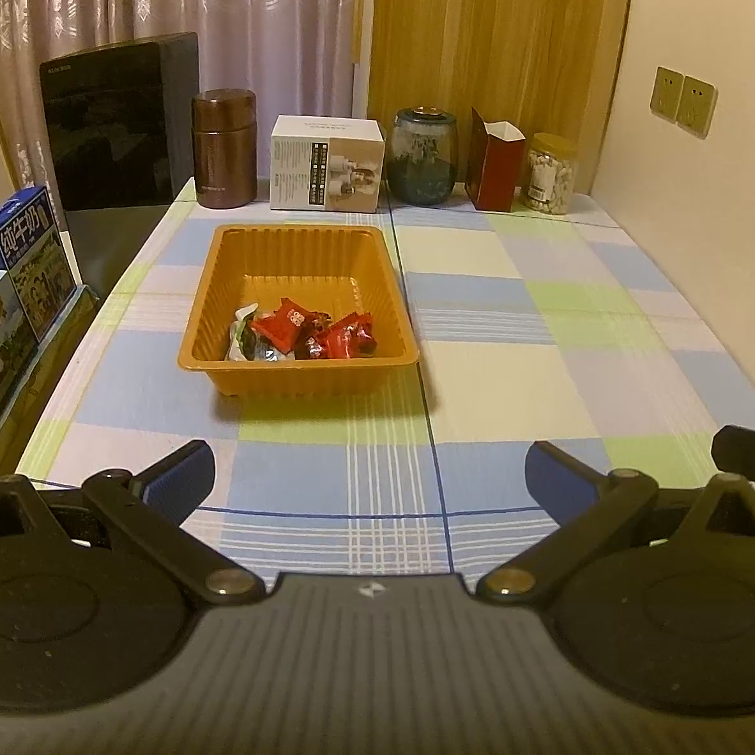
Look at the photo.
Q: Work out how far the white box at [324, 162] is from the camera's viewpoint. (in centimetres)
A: 73.1
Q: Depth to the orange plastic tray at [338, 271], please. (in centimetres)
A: 62.5
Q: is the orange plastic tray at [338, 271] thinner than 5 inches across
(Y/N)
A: N
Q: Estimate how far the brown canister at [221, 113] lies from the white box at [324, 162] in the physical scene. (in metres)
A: 0.188
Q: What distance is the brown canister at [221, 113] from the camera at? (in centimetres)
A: 68.2
